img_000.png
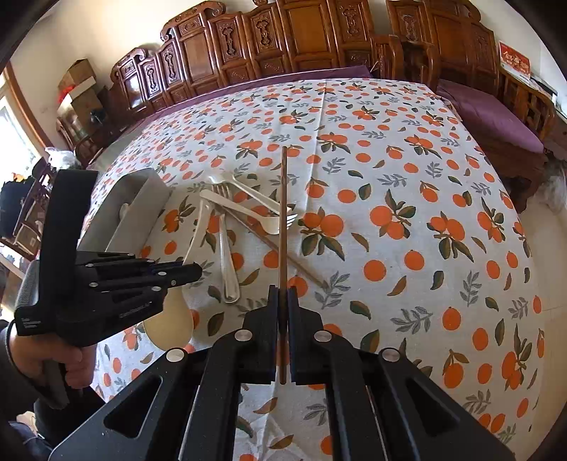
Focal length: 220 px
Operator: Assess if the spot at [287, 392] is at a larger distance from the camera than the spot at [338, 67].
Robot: no
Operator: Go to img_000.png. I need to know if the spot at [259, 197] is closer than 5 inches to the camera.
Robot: no
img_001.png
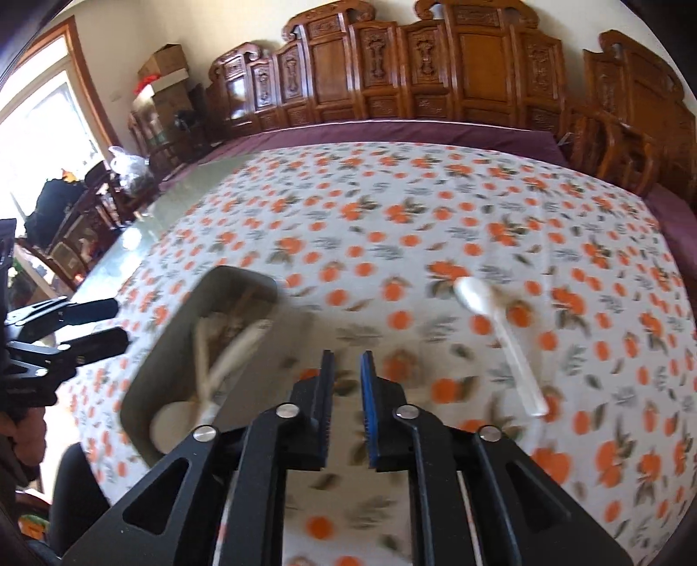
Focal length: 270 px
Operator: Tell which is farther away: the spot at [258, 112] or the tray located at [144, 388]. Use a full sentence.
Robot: In terms of distance to the camera, between the spot at [258, 112] and the tray located at [144, 388] the larger belongs to the spot at [258, 112].
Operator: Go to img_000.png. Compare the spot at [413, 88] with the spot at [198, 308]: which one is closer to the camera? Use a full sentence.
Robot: Between the spot at [413, 88] and the spot at [198, 308], the one more in the foreground is the spot at [198, 308].
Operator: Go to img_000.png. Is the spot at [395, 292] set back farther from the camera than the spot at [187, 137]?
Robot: no
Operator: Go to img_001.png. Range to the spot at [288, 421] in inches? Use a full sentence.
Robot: Judging by eye, the spot at [288, 421] is 2.8 inches from the camera.
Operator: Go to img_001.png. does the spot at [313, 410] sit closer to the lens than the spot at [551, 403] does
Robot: yes
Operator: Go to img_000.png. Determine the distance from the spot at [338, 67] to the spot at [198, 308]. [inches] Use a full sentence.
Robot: Measured in 3D, the distance from the spot at [338, 67] to the spot at [198, 308] is 49.8 inches.
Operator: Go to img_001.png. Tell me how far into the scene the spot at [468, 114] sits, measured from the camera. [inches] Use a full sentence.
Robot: Seen from the camera, the spot at [468, 114] lies at a depth of 32.9 inches.
